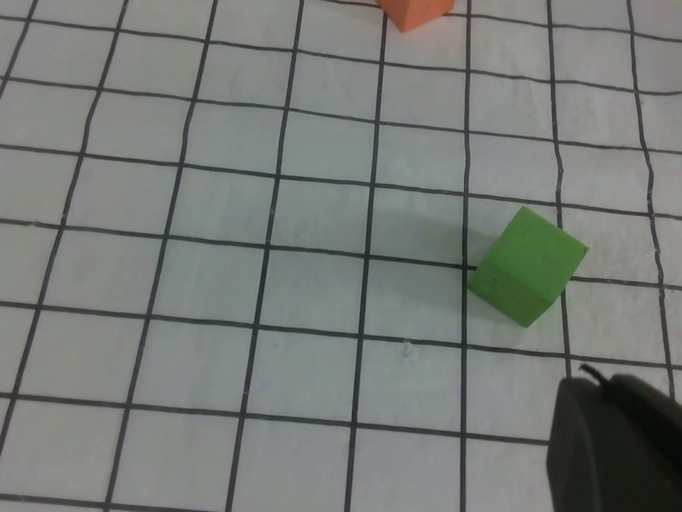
Distance of the spot at pixel (105, 104) from the lens in mm? 332
How far apart, point to point, are the green cube at (527, 264) and the spot at pixel (614, 200) in mm? 92
